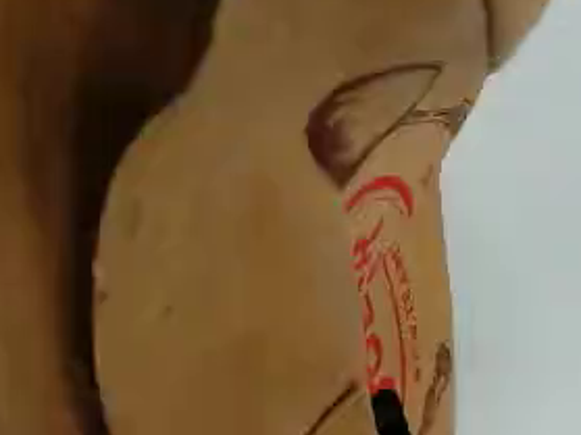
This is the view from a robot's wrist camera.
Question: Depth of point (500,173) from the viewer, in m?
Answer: 0.493 meters

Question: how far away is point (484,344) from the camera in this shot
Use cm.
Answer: 49.8 centimeters

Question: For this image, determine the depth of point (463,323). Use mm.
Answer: 499 millimeters

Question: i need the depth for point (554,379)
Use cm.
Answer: 49.0 centimeters

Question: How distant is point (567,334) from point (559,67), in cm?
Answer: 26.7 centimeters

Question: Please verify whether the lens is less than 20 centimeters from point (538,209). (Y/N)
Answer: N

